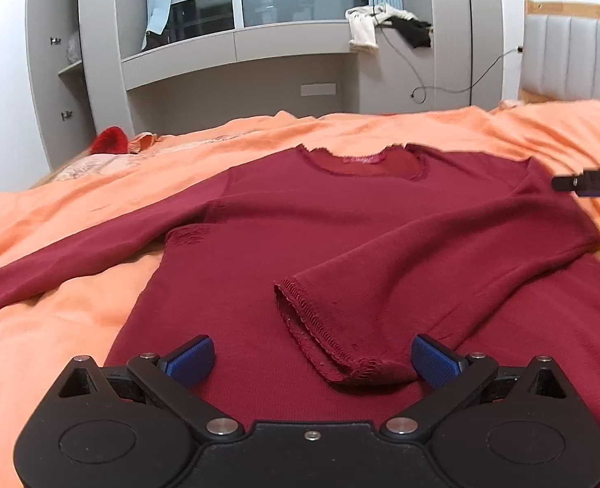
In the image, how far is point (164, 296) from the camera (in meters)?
0.185

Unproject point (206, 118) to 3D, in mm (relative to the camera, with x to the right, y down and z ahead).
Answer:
(-702, -934, 2064)

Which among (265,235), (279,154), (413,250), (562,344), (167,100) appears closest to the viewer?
(562,344)

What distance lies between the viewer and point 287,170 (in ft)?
1.178

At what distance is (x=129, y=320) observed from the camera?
16.0 cm

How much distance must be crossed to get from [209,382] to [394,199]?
23.8 cm

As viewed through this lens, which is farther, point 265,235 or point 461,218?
point 265,235

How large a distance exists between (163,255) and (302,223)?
4.95 inches

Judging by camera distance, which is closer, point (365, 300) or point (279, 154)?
point (365, 300)

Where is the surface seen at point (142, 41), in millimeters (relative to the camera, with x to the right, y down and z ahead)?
(-1057, -1356, 1490)

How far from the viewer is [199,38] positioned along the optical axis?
1353 mm

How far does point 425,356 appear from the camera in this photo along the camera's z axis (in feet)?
0.392

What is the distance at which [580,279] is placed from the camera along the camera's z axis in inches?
6.42

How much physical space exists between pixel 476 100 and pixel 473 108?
1.433 metres

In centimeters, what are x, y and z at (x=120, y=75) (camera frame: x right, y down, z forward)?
(-107.0, -101.1, 137.2)

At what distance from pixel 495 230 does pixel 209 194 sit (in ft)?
0.972

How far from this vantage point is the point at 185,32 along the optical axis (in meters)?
1.869

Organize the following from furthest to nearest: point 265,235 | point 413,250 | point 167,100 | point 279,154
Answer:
point 167,100 → point 279,154 → point 265,235 → point 413,250

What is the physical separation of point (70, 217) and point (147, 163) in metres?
0.172

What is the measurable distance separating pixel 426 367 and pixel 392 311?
0.052m

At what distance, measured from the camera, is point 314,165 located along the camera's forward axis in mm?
365

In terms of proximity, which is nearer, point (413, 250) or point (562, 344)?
point (562, 344)

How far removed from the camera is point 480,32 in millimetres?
1322
